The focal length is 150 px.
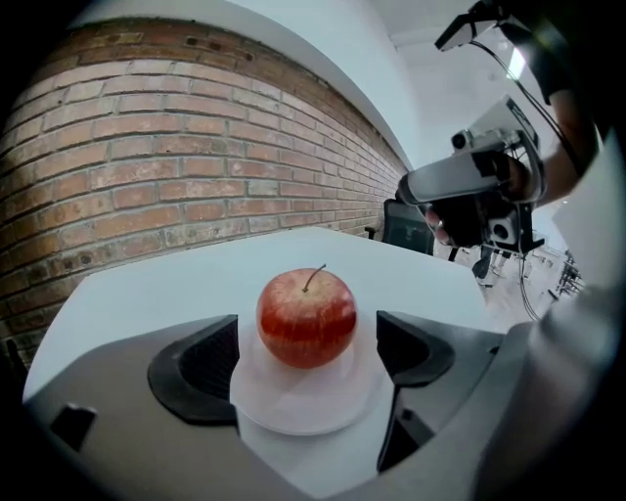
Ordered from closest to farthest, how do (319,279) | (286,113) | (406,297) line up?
(319,279) < (406,297) < (286,113)

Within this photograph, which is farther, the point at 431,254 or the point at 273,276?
the point at 431,254

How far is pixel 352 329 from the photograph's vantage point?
0.089m

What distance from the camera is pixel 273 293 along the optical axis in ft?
0.302

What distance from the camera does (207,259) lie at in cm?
28.4

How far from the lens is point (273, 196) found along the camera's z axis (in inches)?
18.67

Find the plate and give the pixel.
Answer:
[292,416]

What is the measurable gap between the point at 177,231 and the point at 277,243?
268 mm

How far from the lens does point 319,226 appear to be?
69.5 centimetres

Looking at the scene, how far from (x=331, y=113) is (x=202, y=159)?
60.9cm

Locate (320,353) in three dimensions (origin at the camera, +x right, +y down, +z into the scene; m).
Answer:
(0.005, 0.062, 0.076)

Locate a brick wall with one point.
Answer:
[176,165]

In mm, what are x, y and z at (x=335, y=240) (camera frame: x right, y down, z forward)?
(76, -27, 465)

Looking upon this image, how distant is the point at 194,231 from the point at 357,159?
913 millimetres

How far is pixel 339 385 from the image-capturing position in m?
0.090

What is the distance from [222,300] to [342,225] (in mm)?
771

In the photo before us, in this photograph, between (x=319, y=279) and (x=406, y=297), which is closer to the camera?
(x=319, y=279)

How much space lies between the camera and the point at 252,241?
1.374 ft

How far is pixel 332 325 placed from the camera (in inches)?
3.09

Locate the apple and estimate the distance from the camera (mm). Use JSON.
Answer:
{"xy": [305, 318], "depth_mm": 78}
